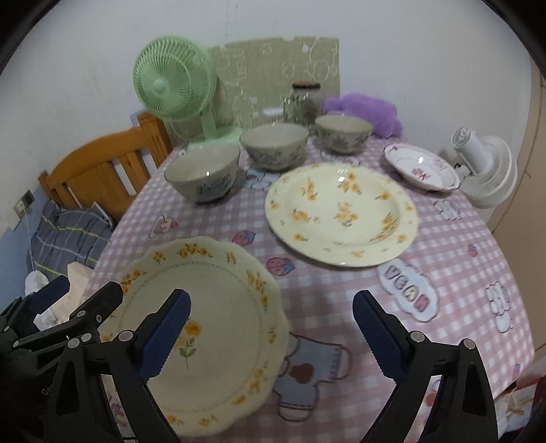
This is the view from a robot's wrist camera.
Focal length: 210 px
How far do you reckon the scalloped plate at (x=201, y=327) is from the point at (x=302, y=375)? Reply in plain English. Looks like 11.0 centimetres.
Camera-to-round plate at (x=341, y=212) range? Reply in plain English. The round plate at (x=341, y=212) sits about 28.6 centimetres away.
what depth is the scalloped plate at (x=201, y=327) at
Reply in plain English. Somewhere near 19.3 centimetres.
